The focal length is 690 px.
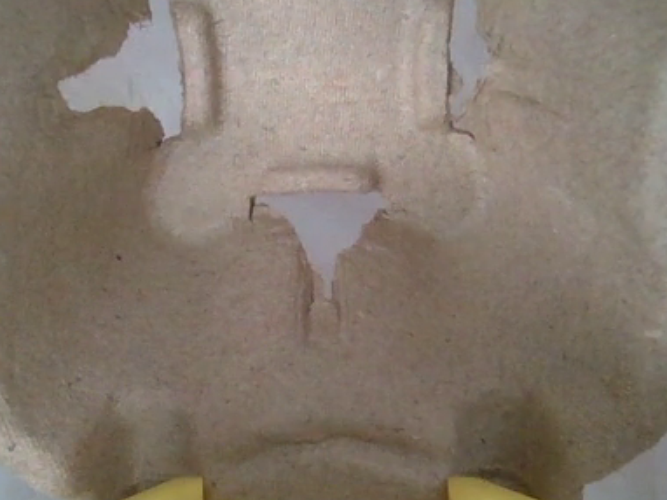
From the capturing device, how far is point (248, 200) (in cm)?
11.0

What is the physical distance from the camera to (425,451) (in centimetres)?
8.8

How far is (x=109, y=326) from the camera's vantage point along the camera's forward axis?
0.320 feet

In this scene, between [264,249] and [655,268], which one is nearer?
[655,268]

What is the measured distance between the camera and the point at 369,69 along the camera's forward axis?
104 millimetres

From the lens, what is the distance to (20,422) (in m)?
0.09

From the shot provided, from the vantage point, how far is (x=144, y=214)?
4.17 inches

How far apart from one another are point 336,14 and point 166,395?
59mm

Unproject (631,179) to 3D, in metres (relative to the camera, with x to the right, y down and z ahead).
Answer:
(0.035, -0.008, 0.081)

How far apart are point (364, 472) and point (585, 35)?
0.06 metres

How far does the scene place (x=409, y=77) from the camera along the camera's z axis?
0.10 m

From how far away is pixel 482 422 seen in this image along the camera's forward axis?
0.09m

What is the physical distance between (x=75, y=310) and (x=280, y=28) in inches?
1.96

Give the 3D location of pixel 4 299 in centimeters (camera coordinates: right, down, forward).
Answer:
(-4.1, 0.6, 8.5)

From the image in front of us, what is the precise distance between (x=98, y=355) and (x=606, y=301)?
0.224ft

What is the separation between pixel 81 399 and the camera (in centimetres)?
9.2

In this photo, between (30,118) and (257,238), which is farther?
(257,238)

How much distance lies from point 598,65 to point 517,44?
0.51 inches

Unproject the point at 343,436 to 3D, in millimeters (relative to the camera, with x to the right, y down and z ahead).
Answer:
(1, 24, 88)

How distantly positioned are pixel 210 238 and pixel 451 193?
38 mm

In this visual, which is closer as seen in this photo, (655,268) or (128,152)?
(655,268)
